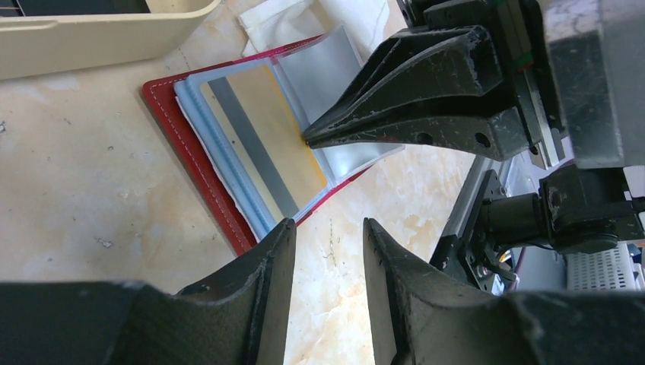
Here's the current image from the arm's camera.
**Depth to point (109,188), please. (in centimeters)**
Around 13.6 cm.

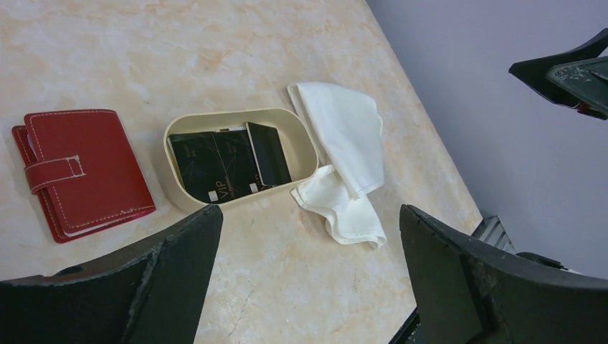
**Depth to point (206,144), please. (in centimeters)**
Around 34.7 cm.

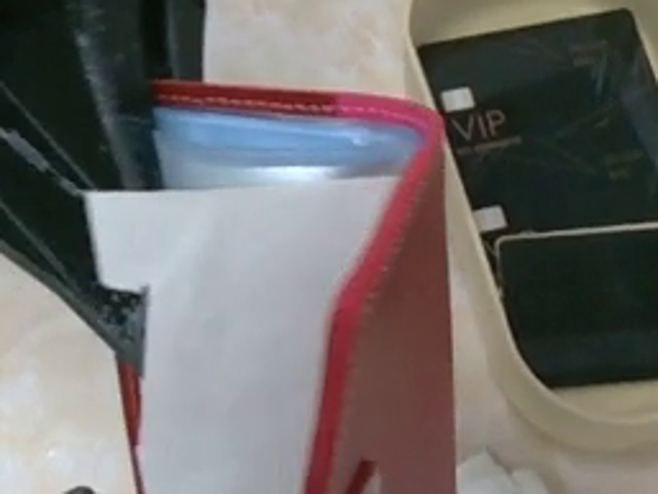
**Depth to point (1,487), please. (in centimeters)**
Around 37.8 cm.

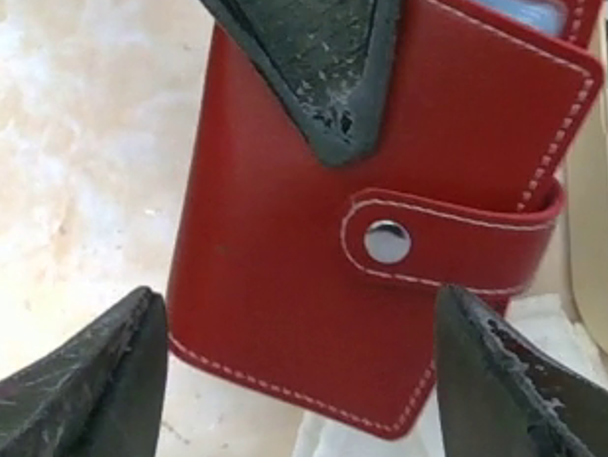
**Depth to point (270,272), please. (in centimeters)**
Around 18.9 cm.

